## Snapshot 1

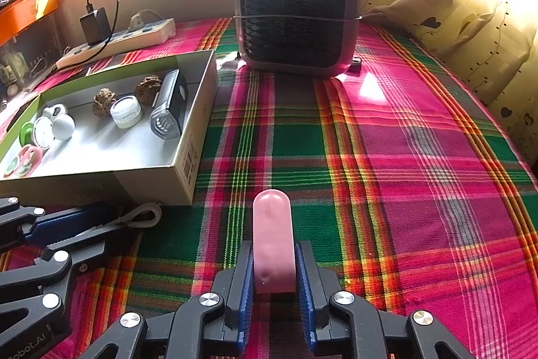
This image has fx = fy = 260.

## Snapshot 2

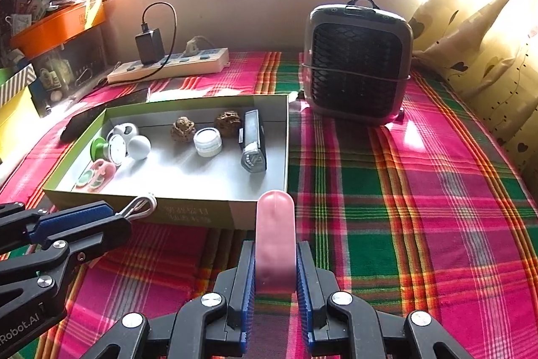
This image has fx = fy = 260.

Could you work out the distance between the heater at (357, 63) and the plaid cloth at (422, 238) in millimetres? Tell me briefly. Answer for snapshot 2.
approx 178 mm
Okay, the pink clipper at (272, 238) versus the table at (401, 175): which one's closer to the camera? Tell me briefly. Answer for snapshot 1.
Pretty sure it's the pink clipper.
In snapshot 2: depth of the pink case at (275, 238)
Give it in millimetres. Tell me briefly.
110 mm or so.
